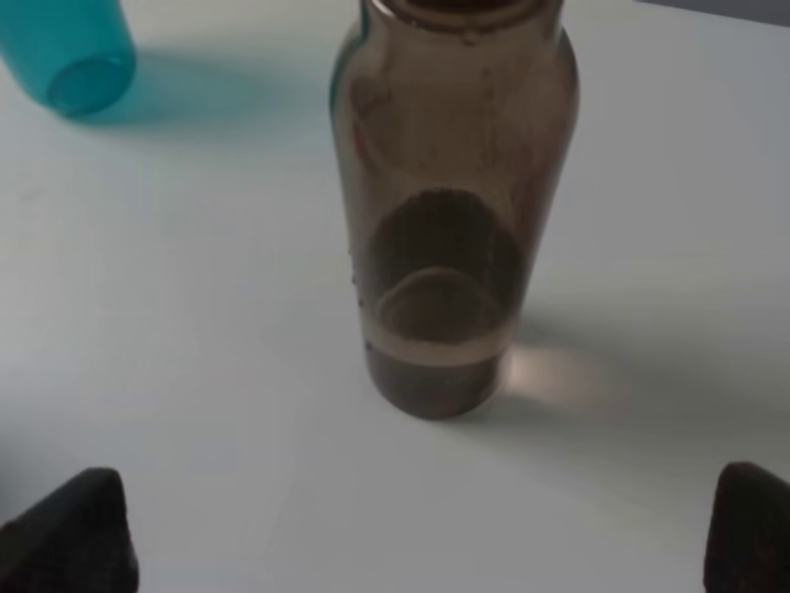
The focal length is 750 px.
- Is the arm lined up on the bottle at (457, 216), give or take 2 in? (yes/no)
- Yes
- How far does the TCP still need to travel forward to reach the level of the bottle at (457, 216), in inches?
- Approx. 3.8 in
